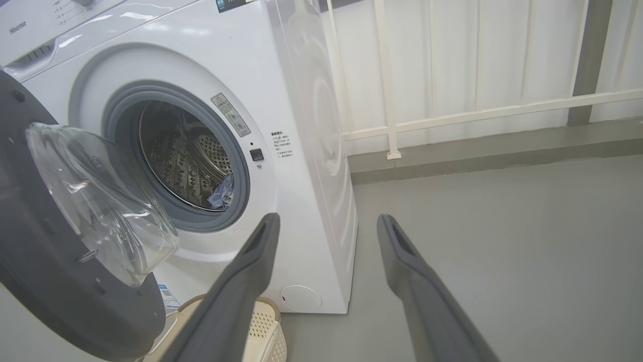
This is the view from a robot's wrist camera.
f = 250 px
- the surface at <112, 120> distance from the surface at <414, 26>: 1.228m
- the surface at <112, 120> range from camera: 0.492m
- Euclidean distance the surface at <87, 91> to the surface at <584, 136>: 1.802m
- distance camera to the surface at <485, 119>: 1.195m
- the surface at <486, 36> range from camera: 1.058m
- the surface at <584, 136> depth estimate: 1.089m
